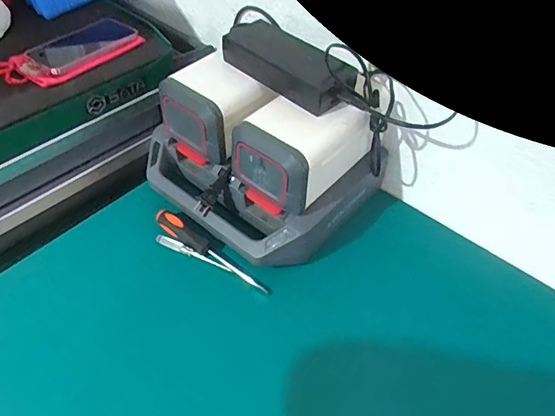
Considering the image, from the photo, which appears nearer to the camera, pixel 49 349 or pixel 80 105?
pixel 49 349

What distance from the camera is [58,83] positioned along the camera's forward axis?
636 millimetres

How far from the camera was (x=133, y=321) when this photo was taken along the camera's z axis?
0.567 metres

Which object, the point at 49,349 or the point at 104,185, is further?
the point at 104,185

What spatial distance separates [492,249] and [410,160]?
6.39 inches

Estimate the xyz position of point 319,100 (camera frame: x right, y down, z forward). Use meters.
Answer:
(0.048, -0.123, 0.528)

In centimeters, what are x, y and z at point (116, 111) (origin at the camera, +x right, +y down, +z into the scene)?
(-24.1, -14.5, 69.2)

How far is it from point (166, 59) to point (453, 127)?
0.437 metres

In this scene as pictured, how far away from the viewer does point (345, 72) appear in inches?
22.21

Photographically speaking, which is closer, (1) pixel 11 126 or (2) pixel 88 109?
(1) pixel 11 126

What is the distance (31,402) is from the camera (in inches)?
19.27

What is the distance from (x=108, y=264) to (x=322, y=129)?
319 mm

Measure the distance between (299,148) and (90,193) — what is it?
15.76 inches

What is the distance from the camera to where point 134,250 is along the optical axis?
0.605 m

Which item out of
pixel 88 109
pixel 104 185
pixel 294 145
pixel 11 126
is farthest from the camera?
pixel 104 185

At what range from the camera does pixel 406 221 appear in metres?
0.661

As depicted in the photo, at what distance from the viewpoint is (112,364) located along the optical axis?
1.768 ft

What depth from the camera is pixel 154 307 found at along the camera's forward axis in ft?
1.898

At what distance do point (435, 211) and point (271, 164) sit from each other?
27.9 centimetres

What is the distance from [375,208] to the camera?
679 mm

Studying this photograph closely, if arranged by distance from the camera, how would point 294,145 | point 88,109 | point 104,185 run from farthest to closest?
point 104,185
point 88,109
point 294,145

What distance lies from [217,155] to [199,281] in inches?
6.50

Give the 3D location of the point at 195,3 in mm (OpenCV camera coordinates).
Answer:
(-137, -338, 764)
